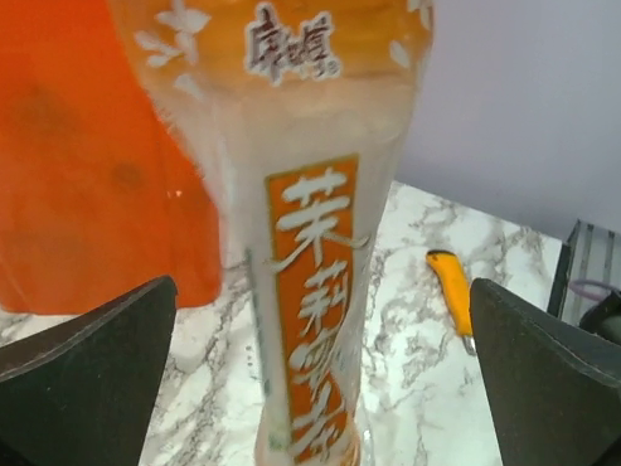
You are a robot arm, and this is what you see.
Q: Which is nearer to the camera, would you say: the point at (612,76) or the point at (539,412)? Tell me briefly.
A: It looks like the point at (539,412) is nearer.
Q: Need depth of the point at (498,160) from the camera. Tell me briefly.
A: Looks like 0.71 m.
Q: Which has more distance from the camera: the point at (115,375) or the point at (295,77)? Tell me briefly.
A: Farther: the point at (115,375)
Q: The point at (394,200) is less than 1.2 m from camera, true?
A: yes
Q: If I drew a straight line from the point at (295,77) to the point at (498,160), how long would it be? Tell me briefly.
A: Around 0.68 m.
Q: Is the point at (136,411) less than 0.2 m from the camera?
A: yes
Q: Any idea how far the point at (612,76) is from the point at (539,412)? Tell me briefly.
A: Roughly 0.61 m in a straight line.
